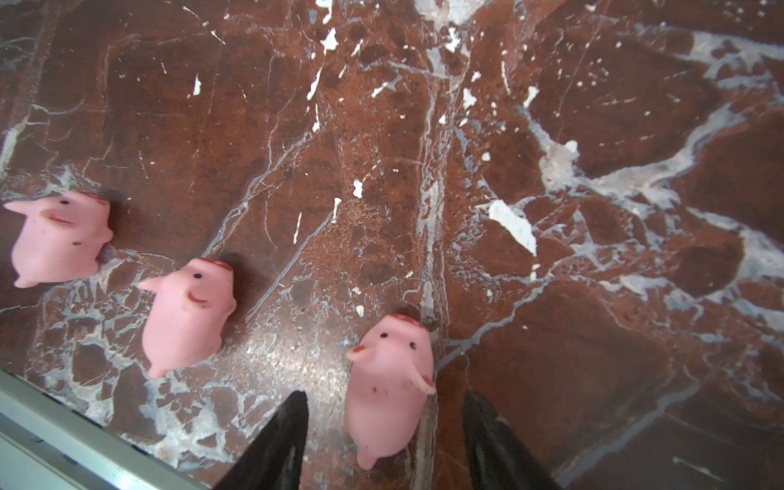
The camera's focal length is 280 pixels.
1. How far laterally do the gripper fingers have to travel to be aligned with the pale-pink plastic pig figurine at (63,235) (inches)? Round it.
6 inches to the left
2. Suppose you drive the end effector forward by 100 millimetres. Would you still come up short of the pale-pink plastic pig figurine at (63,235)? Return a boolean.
false
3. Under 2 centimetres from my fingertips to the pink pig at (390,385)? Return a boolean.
true
